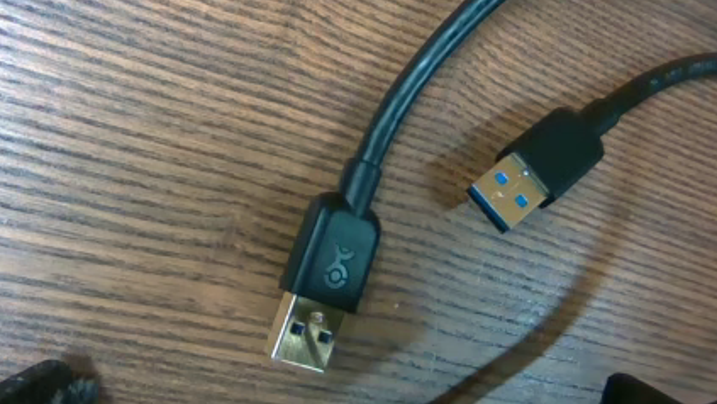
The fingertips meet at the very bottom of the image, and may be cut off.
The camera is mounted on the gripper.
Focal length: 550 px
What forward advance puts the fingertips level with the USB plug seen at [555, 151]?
~3.6 cm
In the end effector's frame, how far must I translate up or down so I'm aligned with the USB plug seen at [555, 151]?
3.1 cm up
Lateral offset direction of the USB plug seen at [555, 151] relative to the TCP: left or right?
right
